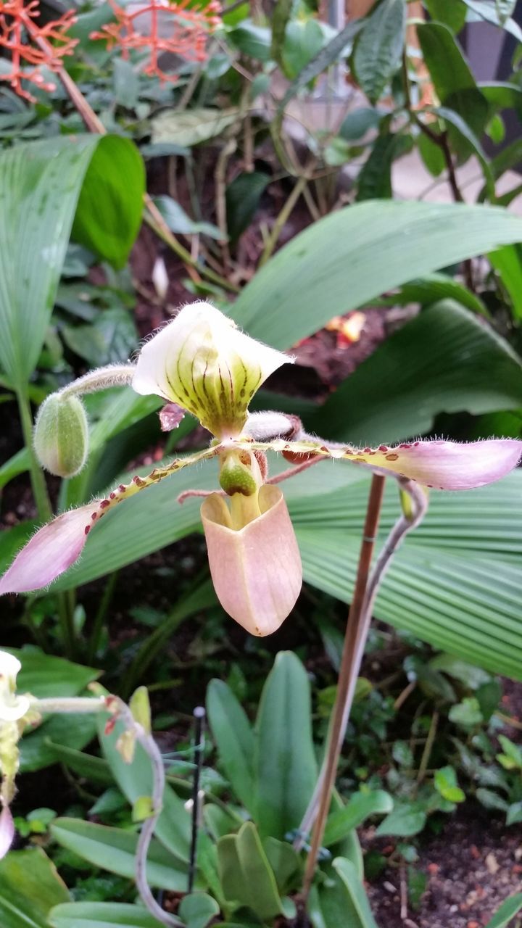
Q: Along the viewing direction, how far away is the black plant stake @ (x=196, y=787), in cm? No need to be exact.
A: 56 cm
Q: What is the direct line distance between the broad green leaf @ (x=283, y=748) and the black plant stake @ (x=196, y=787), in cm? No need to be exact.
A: 11 cm
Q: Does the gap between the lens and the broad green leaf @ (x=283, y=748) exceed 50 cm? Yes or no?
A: yes
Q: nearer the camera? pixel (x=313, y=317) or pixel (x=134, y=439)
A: pixel (x=313, y=317)
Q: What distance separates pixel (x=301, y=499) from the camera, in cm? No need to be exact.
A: 66 cm
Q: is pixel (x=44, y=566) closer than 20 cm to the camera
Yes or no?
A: no
